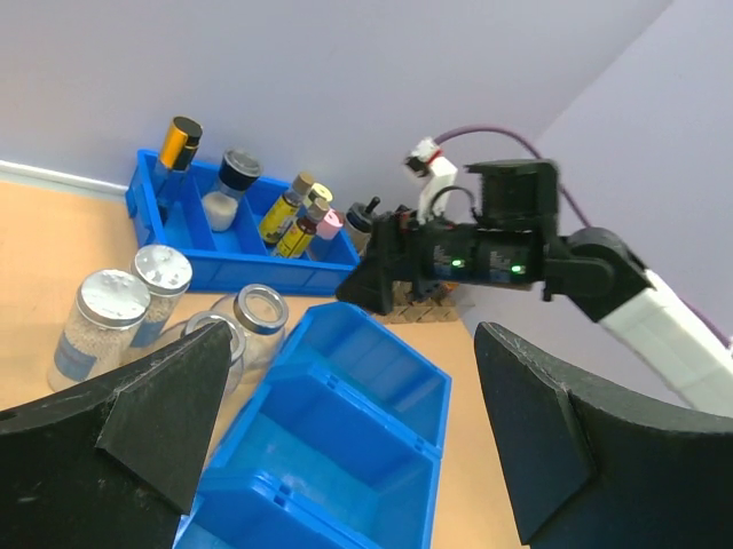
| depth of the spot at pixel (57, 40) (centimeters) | 51.1 |
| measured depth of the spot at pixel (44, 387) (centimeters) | 44.8 |
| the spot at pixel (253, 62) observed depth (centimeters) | 61.9 |
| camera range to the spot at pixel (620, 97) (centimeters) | 85.3 |
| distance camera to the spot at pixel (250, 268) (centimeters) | 64.9 |
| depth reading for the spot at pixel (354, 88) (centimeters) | 71.7 |
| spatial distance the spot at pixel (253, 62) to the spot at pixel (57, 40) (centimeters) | 22.7 |
